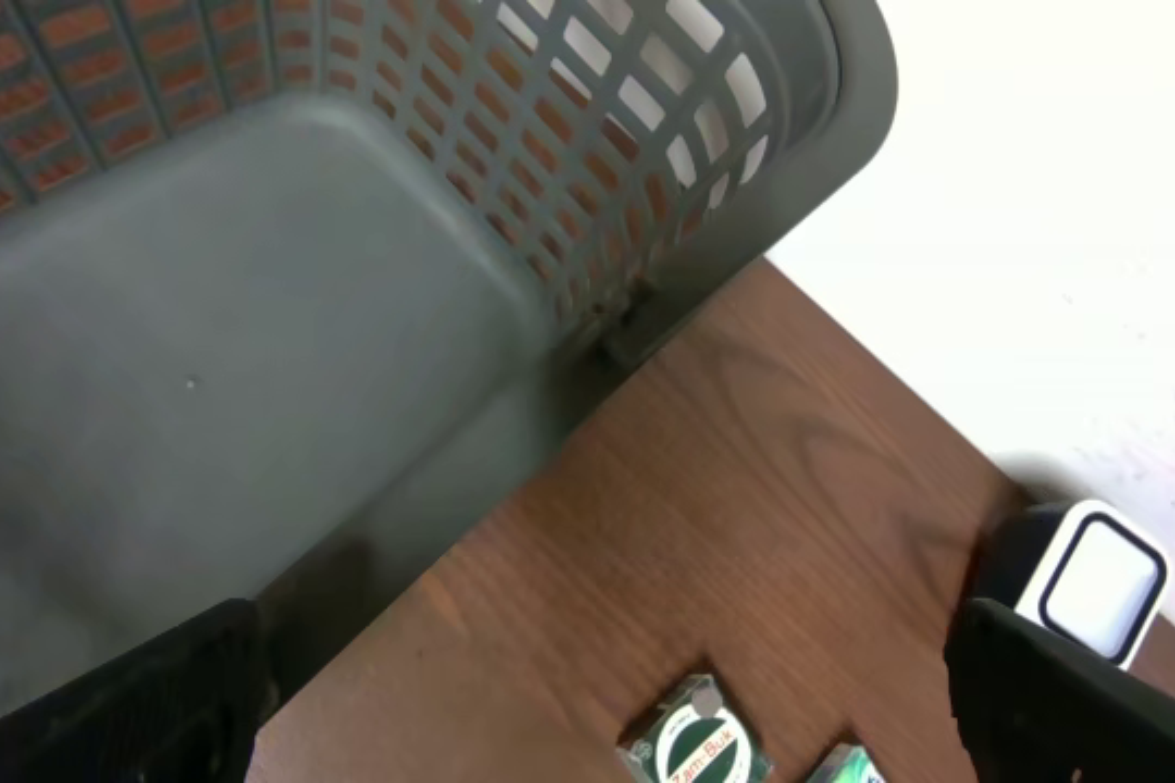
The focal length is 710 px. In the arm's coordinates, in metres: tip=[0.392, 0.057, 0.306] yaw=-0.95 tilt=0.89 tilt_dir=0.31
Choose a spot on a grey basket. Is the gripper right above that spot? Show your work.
Grey basket: pixel (255, 357)
Where the gripper would land: (384, 664)
Offset right in the image ~ -0.084 m
Offset up in the image ~ 0.146 m
Image right, in the arm's axes = (cos(yaw), sin(yaw)) = (cos(-0.95), sin(-0.95)) = (0.582, -0.813)
Image up, in the arm's axes = (-sin(yaw), cos(yaw)) = (0.813, 0.582)
Move = offset right * image right + offset up * image up = -0.084 * (0.582, -0.813) + 0.146 * (0.813, 0.582) = (0.070, 0.153) m
Target = tip + move = (0.392, 0.057) + (0.070, 0.153) = (0.462, 0.210) m
Distance to move = sqrt(0.070**2 + 0.153**2) = 0.168 m
Lined up (within 0.02 m)? 0.168 >= 0.02, so no
